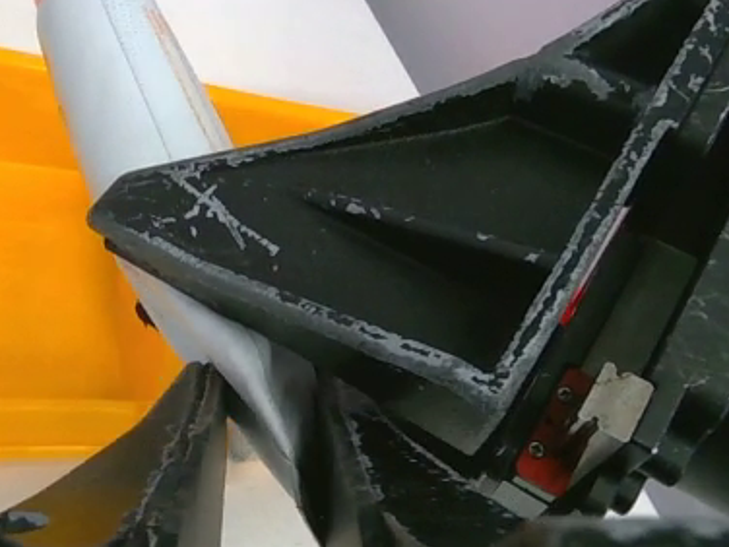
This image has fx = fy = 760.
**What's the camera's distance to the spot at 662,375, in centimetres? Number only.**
10.2

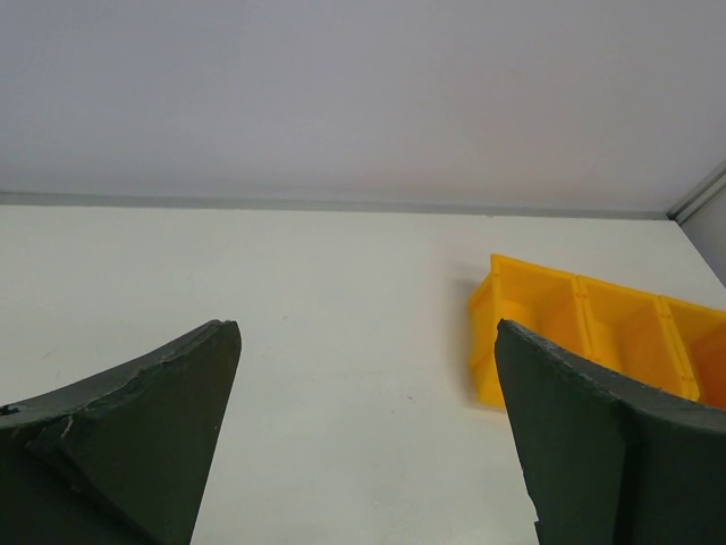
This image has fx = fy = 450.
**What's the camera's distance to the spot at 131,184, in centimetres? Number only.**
59.1

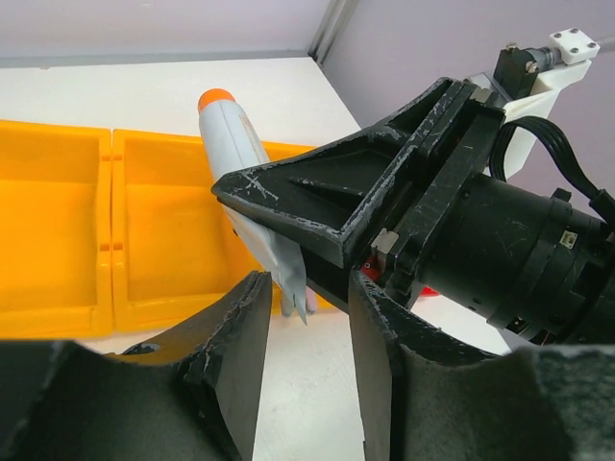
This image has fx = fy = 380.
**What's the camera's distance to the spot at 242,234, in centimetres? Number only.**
19.3

